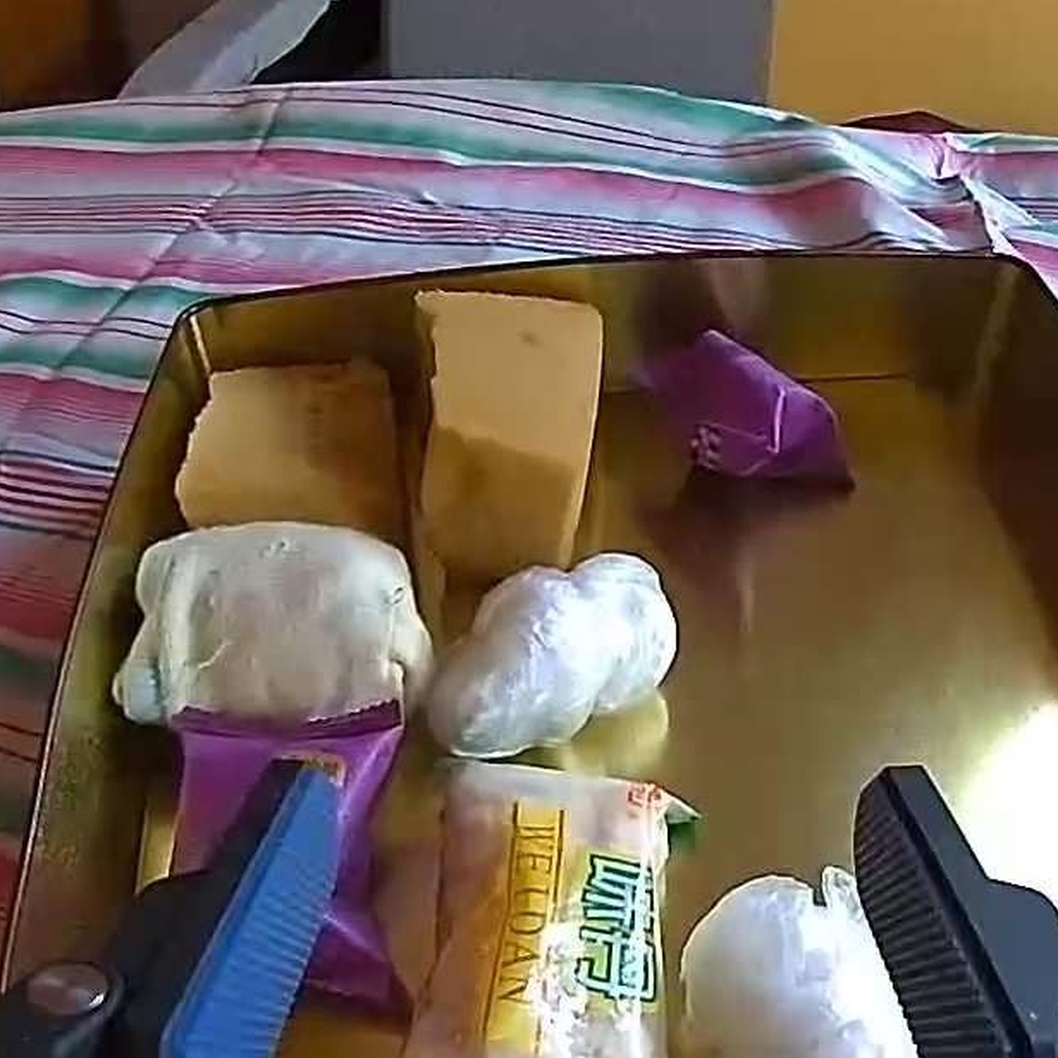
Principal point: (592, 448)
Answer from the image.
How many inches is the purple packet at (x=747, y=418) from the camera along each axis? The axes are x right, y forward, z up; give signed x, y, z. 1.7, 11.5, 0.9
